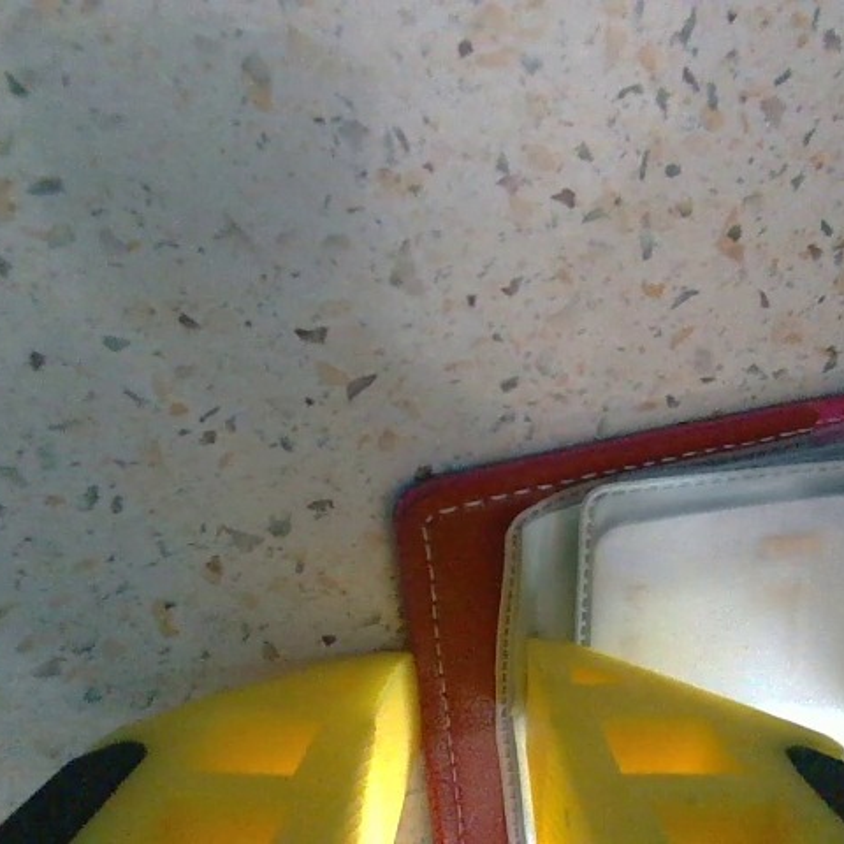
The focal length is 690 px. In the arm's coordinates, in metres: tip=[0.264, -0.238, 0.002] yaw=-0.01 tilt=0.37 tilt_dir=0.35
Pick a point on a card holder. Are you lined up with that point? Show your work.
Card holder: at (451, 598)
Going straight down, the gripper lands at: (462, 672)
Offset right in the picture ≈ -0.003 m
Offset up in the picture ≈ 0.016 m
Picture right, in the arm's axes = (cos(yaw), sin(yaw)) = (cos(-0.01), sin(-0.01)) = (1.000, -0.010)
Picture up, in the arm's axes = (-sin(yaw), cos(yaw)) = (0.010, 1.000)
Move = offset right × picture right + offset up × picture up = -0.003 × (1.000, -0.010) + 0.016 × (0.010, 1.000) = (-0.003, 0.016) m
Target = tip + move = (0.264, -0.238) + (-0.003, 0.016) = (0.261, -0.222) m
Length of the move = √((-0.003)² + 0.016²) = 0.016 m
Lined up (within 0.02 m)? 0.016 < 0.02, so yes
